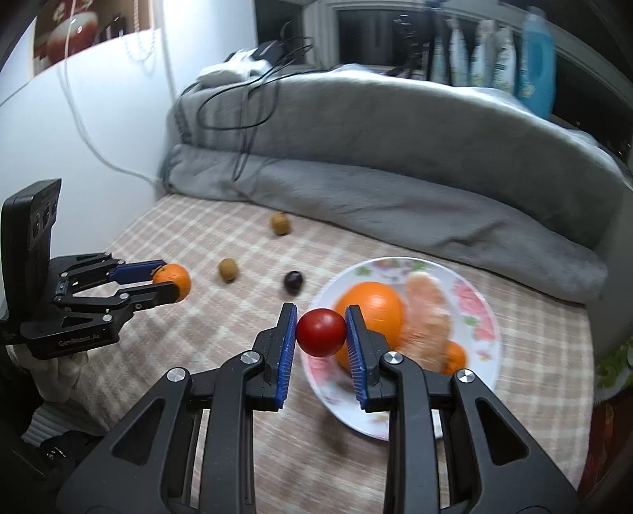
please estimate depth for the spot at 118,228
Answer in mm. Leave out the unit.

388

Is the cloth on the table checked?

Yes, the cloth has a checked pattern.

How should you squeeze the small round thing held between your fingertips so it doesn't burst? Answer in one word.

Gently

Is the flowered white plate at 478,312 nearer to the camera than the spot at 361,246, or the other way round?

flowered white plate at 478,312

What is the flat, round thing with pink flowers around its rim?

It is a plate.

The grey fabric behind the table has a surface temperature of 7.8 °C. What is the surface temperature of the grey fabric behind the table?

The grey fabric's surface temperature is 7.8 °C.

